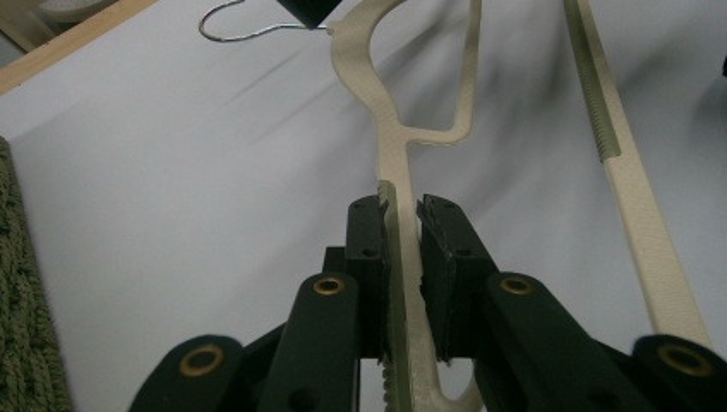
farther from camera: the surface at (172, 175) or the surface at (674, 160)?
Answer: surface at (172, 175)
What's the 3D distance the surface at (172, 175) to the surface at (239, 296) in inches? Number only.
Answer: 3.8
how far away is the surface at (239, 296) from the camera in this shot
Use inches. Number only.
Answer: 7.1
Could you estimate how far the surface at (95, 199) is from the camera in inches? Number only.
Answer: 9.1
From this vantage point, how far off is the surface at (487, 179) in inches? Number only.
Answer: 7.2
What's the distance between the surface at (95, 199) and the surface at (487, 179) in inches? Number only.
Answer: 9.2
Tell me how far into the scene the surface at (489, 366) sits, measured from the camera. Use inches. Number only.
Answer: 2.7
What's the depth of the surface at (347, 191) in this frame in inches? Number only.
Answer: 7.8
